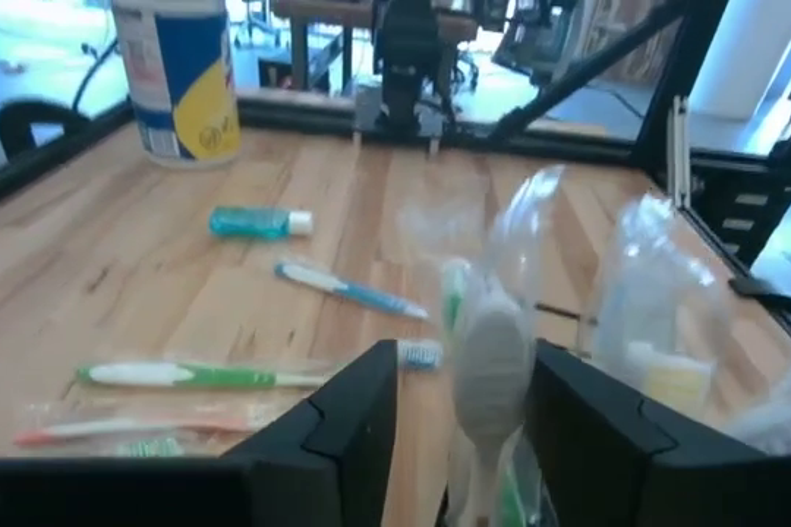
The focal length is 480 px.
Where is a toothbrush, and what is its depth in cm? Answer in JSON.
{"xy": [321, 280], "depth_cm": 38.9}
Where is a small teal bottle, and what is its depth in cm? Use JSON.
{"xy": [236, 221], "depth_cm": 43.0}
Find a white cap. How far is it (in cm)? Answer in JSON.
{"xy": [298, 217], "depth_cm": 44.2}
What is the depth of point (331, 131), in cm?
66.9
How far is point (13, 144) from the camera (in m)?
0.546
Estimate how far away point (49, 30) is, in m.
3.754
